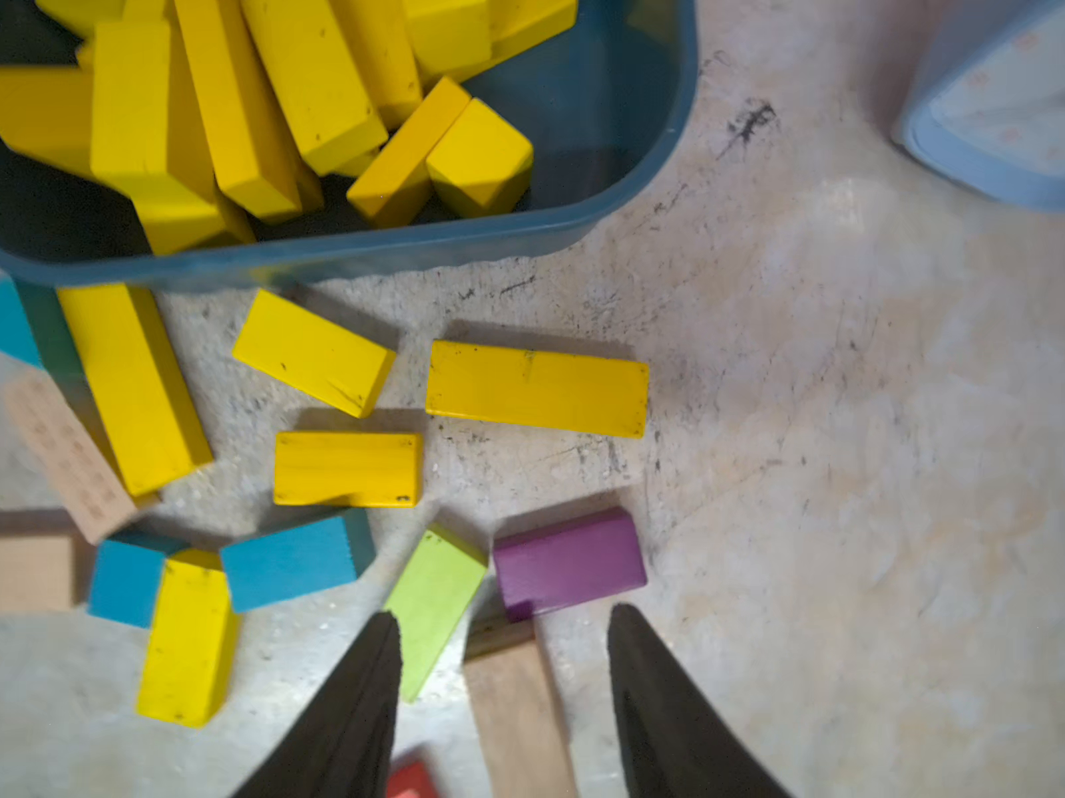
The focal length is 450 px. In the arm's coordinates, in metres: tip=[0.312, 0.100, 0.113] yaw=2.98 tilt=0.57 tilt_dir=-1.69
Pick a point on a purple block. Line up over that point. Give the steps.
Purple block: at (568, 563)
Spot straight below the gripper: (506, 549)
Offset right in the image: about 0.025 m
Offset up in the image: about -0.005 m
Image right, in the arm's axes = (cos(yaw), sin(yaw)) = (cos(2.98), sin(2.98)) = (-0.987, 0.161)
Image up, in the arm's axes = (-sin(yaw), cos(yaw)) = (-0.161, -0.987)
Move = offset right * image right + offset up * image up = 0.025 * (-0.987, 0.161) + (-0.005) * (-0.161, -0.987) = (-0.024, 0.009) m
New position = tip + move = (0.312, 0.100) + (-0.024, 0.009) = (0.288, 0.109) m
Length of the move = sqrt((-0.024)^2 + 0.009^2) = 0.026 m
Lined up before moving (within 0.02 m)? 0.026 >= 0.02, so no
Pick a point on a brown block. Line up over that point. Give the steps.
Brown block: at (505, 663)
Spot straight below the gripper: (506, 549)
Offset right in the image: about 0.000 m
Offset up in the image: about -0.036 m
Image right, in the arm's axes = (cos(yaw), sin(yaw)) = (cos(2.98), sin(2.98)) = (-0.987, 0.161)
Image up, in the arm's axes = (-sin(yaw), cos(yaw)) = (-0.161, -0.987)
Move = offset right * image right + offset up * image up = 0.000 * (-0.987, 0.161) + (-0.036) * (-0.161, -0.987) = (0.006, 0.036) m
New position = tip + move = (0.312, 0.100) + (0.006, 0.036) = (0.318, 0.136) m
Length of the move = sqrt(0.006^2 + 0.036^2) = 0.036 m
Lined up before moving (within 0.02 m)? 0.036 >= 0.02, so no
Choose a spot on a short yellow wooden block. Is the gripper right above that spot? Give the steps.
Short yellow wooden block: at (488, 384)
Spot straight below the gripper: (506, 549)
Offset right in the image: about -0.008 m
Offset up in the image: about 0.063 m
Image right, in the arm's axes = (cos(yaw), sin(yaw)) = (cos(2.98), sin(2.98)) = (-0.987, 0.161)
Image up, in the arm's axes = (-sin(yaw), cos(yaw)) = (-0.161, -0.987)
Move = offset right * image right + offset up * image up = -0.008 * (-0.987, 0.161) + 0.063 * (-0.161, -0.987) = (-0.002, -0.063) m
New position = tip + move = (0.312, 0.100) + (-0.002, -0.063) = (0.310, 0.037) m
Length of the move = sqrt((-0.002)^2 + (-0.063)^2) = 0.063 m
Lined up (within 0.02 m)? 0.063 >= 0.02, so no
